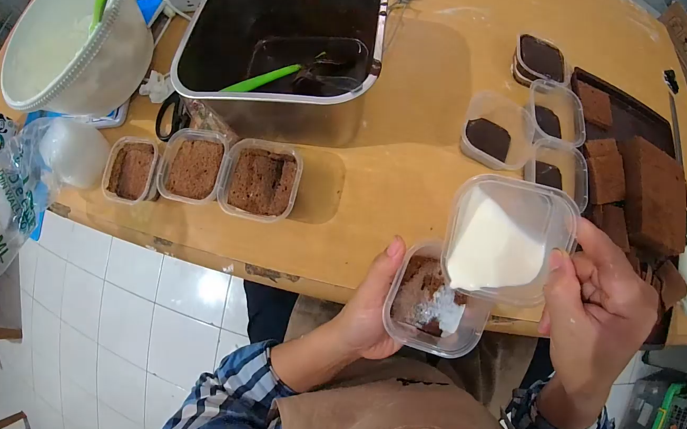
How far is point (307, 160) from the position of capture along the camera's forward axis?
13.79 inches

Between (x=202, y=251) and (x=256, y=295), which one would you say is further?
(x=256, y=295)

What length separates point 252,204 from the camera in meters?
0.304

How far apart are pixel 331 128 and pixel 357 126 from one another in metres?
0.029

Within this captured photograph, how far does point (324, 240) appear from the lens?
0.334m

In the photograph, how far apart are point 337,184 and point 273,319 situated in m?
0.294

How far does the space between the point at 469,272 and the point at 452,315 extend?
2.74 inches

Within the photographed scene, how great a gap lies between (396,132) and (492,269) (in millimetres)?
206

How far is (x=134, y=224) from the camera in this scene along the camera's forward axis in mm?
343

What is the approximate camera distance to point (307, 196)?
13.58 inches

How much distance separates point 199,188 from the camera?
0.310 meters

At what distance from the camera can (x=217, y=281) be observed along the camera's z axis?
105.3 centimetres

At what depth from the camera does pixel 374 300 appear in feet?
0.758

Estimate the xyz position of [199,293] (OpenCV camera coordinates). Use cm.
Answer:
(-50.9, 27.7, 104.6)

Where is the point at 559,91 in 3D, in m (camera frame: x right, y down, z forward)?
(0.290, -0.167, 0.340)

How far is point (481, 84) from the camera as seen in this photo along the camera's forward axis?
1.156 ft

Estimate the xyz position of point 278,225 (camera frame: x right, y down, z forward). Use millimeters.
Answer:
(-69, 11, 340)

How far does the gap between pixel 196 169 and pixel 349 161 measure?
16.5cm

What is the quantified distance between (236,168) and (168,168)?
0.268 feet
